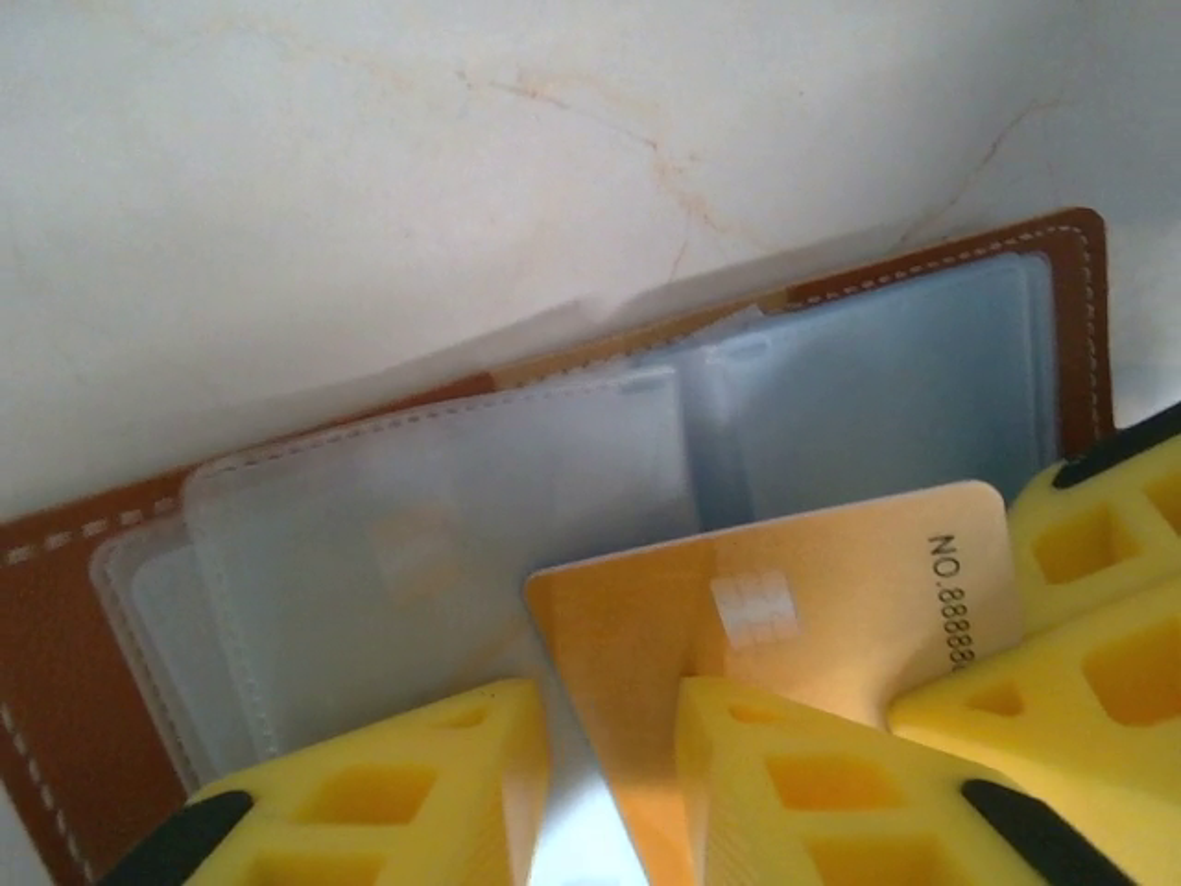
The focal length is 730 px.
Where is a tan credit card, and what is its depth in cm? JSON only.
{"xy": [838, 608], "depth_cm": 8.3}
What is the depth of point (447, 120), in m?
0.083
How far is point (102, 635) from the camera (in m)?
0.073
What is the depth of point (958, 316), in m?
0.108
